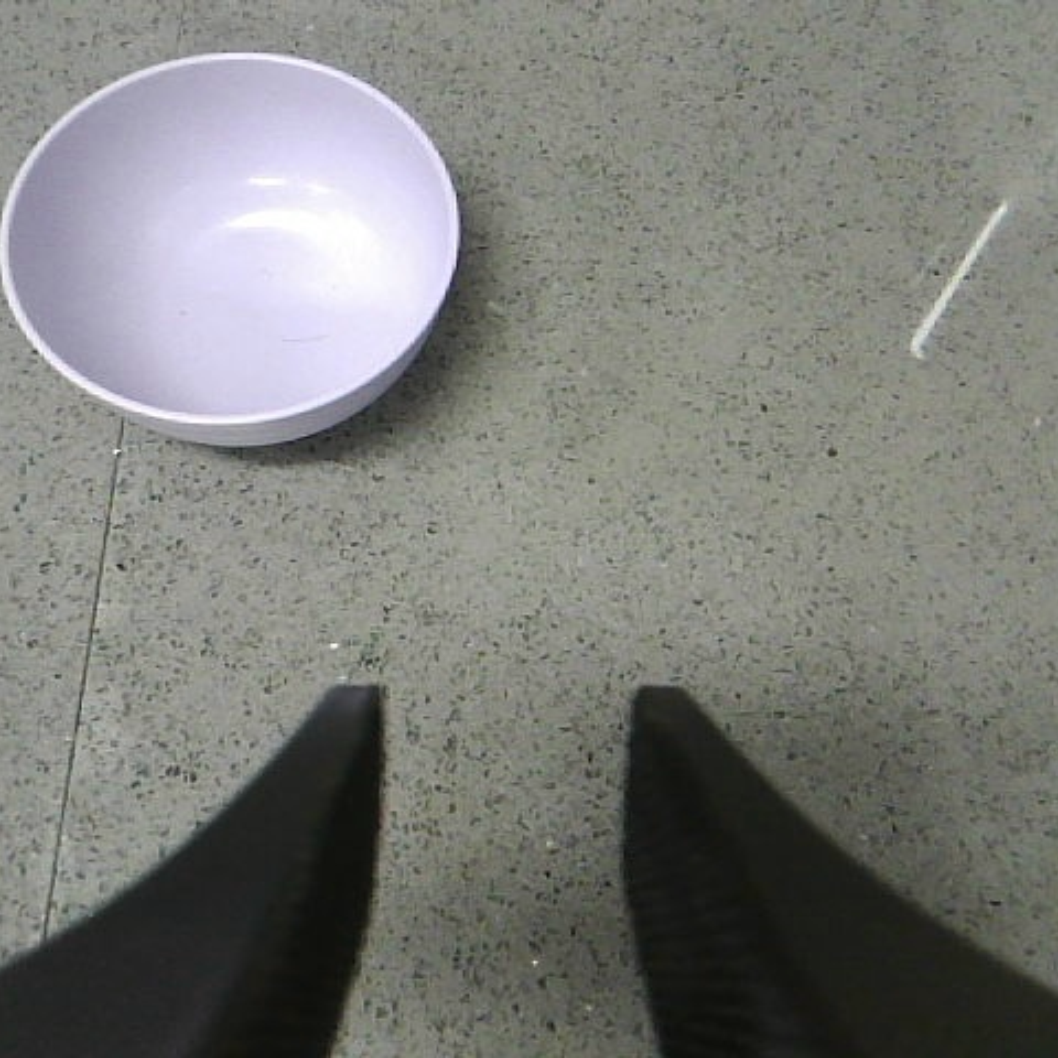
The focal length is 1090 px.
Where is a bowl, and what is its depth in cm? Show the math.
Pixel: (230, 236)
Endpoints: (39, 146), (423, 338)
Size in the image = √((423 - 39)² + (338 - 146)²) = 429 px
Real size ≈ 13.5 cm
Depth = focal length × real size / size in the image = 1090 × 13.5 / 429 = 34.3 cm
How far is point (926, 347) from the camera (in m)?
0.387
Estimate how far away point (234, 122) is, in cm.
36.0
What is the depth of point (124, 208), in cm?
36.1
